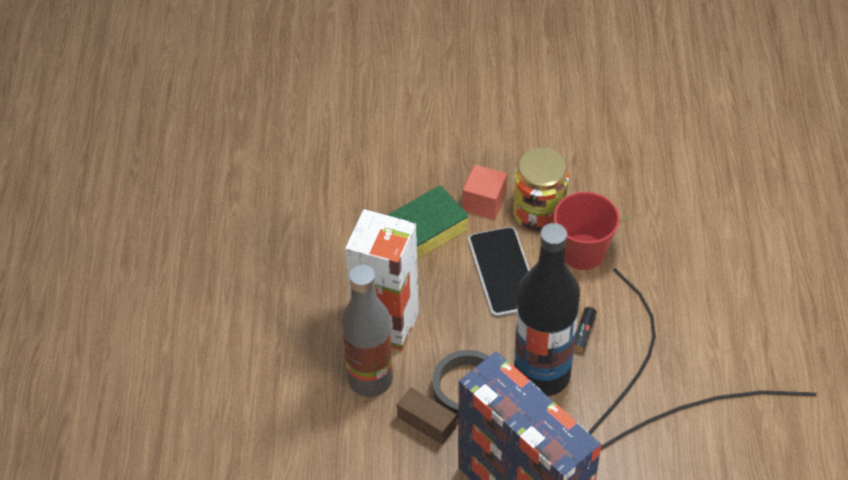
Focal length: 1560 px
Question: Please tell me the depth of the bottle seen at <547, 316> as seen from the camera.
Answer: 1.90 m

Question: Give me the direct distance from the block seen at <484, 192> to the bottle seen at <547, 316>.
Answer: 0.34 m

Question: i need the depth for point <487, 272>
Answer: 2.16 m

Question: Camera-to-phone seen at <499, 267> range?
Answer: 2.16 m

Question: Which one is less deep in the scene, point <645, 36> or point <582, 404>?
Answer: Point <582, 404>

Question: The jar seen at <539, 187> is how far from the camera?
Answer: 2.13 m

